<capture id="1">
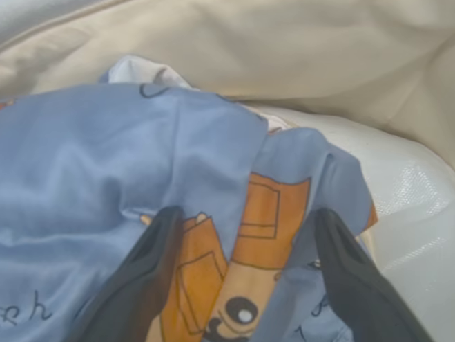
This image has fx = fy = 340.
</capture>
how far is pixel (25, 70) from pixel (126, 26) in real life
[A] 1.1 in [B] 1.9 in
[B] 1.9 in
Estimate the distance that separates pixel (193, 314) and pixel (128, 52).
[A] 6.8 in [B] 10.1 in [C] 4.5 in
[C] 4.5 in
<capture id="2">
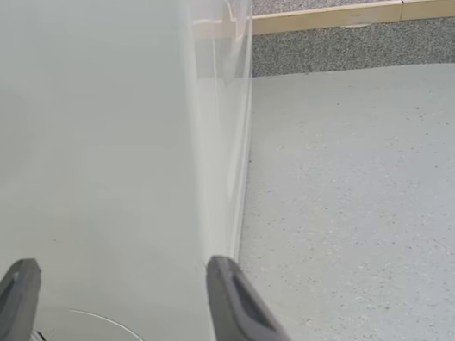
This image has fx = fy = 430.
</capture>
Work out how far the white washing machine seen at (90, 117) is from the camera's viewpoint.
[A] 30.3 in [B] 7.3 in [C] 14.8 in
[B] 7.3 in
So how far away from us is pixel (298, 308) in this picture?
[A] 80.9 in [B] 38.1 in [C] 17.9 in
[C] 17.9 in
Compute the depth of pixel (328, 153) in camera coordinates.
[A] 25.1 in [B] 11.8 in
[A] 25.1 in
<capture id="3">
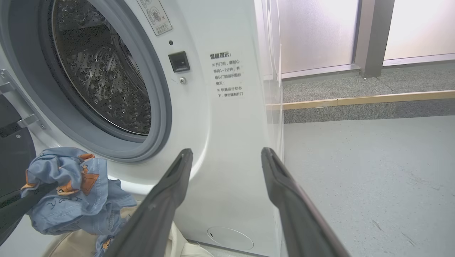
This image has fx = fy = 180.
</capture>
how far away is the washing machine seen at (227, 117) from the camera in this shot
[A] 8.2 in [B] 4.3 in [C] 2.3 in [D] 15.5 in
[A] 8.2 in
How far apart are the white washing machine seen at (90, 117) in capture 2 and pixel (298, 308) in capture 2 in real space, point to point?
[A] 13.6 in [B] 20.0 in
[A] 13.6 in
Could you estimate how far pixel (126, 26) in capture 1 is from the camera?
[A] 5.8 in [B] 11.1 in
[A] 5.8 in
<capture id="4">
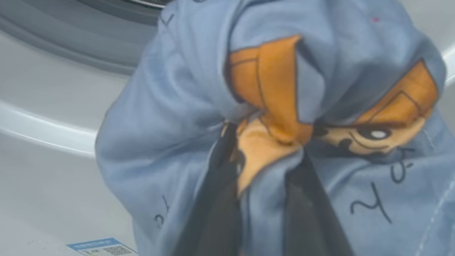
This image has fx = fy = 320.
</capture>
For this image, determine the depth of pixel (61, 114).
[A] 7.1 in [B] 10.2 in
[B] 10.2 in
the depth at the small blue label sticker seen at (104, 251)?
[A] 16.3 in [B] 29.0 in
[A] 16.3 in
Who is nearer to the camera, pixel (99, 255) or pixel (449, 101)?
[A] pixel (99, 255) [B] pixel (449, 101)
[B] pixel (449, 101)
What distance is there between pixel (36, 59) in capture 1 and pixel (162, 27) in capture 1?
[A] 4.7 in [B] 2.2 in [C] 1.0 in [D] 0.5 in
[B] 2.2 in
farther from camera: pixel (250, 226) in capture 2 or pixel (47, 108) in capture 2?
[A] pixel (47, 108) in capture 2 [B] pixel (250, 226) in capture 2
[B] pixel (250, 226) in capture 2
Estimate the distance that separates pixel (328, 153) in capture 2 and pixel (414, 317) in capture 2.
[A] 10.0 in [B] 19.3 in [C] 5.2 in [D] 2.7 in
[A] 10.0 in
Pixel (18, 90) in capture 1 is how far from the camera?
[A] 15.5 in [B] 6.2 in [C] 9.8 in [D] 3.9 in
[B] 6.2 in
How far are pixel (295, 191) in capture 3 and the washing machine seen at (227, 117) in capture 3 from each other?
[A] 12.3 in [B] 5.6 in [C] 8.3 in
[B] 5.6 in
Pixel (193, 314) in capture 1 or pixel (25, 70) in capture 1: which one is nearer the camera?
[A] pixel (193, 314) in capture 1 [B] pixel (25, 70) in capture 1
[A] pixel (193, 314) in capture 1
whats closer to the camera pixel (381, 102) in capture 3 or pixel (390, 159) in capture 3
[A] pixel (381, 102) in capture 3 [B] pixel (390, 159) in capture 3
[B] pixel (390, 159) in capture 3
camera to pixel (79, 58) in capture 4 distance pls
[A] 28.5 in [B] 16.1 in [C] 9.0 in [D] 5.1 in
[C] 9.0 in
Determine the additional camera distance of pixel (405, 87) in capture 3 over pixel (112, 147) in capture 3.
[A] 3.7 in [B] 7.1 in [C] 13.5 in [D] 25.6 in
[C] 13.5 in
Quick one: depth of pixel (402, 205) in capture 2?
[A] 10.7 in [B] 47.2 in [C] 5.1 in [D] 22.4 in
[D] 22.4 in
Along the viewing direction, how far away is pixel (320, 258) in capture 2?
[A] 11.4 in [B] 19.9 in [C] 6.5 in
[B] 19.9 in
